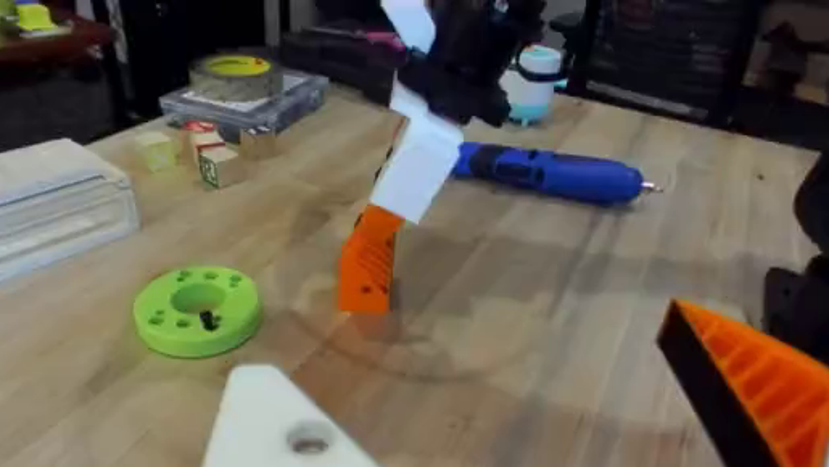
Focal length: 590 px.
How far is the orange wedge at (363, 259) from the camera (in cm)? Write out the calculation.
True span: about 4.0 cm
Edge pixels: (341, 255), (393, 265)
Apparent span = sqrt((393 - 341)^2 + (265 - 255)^2) = 53 px
Depth = focal length * true span / apparent span = 590 * 4.0 / 53 = 44.5 cm
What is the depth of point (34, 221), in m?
0.476
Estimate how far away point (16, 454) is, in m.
0.331
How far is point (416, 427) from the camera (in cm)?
36.6
